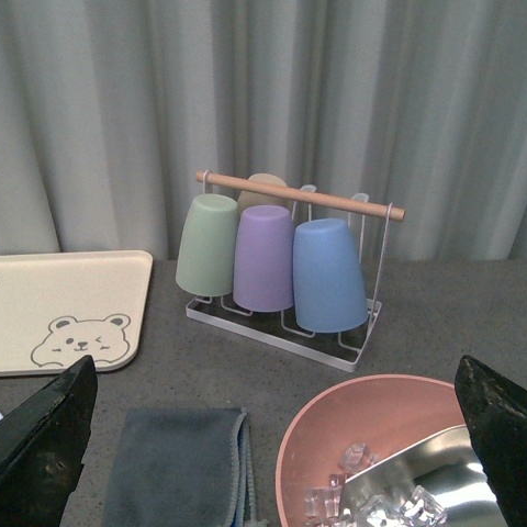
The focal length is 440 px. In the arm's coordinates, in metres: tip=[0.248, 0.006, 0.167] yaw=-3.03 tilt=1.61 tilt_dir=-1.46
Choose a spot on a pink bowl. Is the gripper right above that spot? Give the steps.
Pink bowl: at (389, 412)
Spot straight below the gripper: below the picture
Gap right in the picture: about 0.115 m
Gap up in the picture: about 0.186 m
Picture right, in the arm's axes = (cos(yaw), sin(yaw)) = (cos(-3.03), sin(-3.03)) = (-0.994, -0.111)
Picture up, in the arm's axes = (-sin(yaw), cos(yaw)) = (0.111, -0.994)
Move = gap right * picture right + gap up * picture up = 0.115 * (-0.994, -0.111) + 0.186 * (0.111, -0.994) = (-0.094, -0.198) m
Target = tip + move = (0.248, 0.006) + (-0.094, -0.198) = (0.154, -0.192) m
Distance to move = sqrt((-0.094)^2 + (-0.198)^2) = 0.219 m
Lined up (within 0.02 m)? 0.219 >= 0.02, so no
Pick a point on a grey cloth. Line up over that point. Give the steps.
Grey cloth: at (181, 472)
Spot straight below the gripper: below the picture
Gap right in the picture: about -0.061 m
Gap up in the picture: about 0.177 m
Picture right, in the arm's axes = (cos(yaw), sin(yaw)) = (cos(-3.03), sin(-3.03)) = (-0.994, -0.111)
Picture up, in the arm's axes = (-sin(yaw), cos(yaw)) = (0.111, -0.994)
Move = gap right * picture right + gap up * picture up = -0.061 * (-0.994, -0.111) + 0.177 * (0.111, -0.994) = (0.080, -0.169) m
Target = tip + move = (0.248, 0.006) + (0.080, -0.169) = (0.328, -0.163) m
Distance to move = sqrt(0.080^2 + (-0.169)^2) = 0.187 m
Lined up before moving (within 0.02 m)? 0.187 >= 0.02, so no
